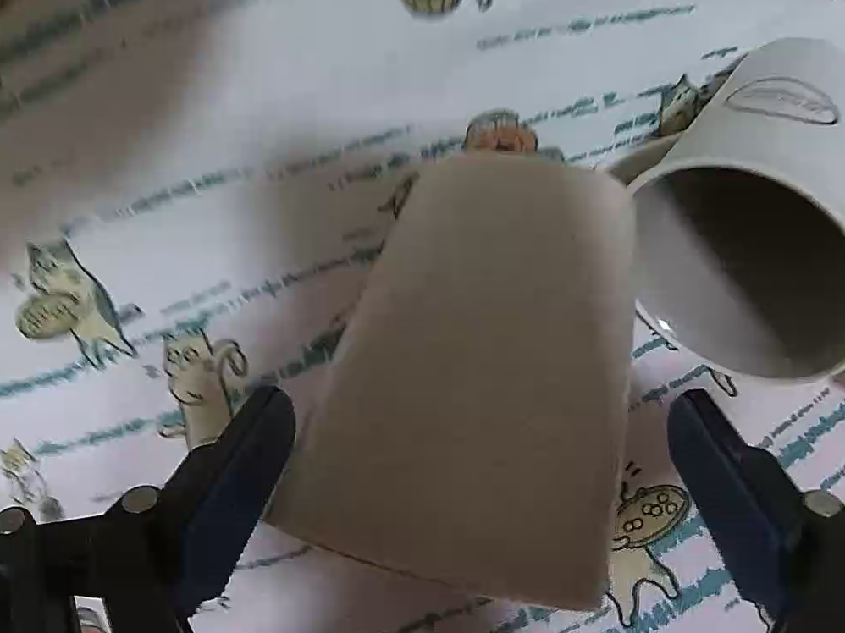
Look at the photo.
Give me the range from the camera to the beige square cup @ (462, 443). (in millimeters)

Approximately 86 millimeters

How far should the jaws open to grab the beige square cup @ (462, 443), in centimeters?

Approximately 5.8 centimeters

